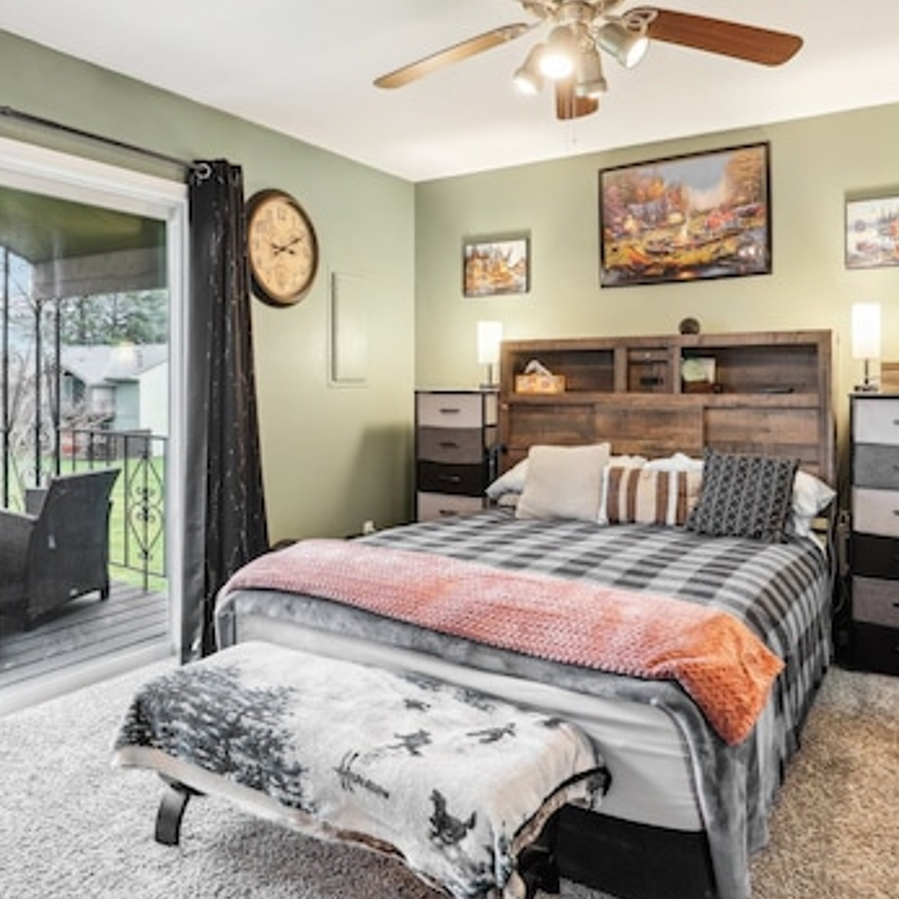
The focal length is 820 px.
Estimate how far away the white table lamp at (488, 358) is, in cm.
477.3
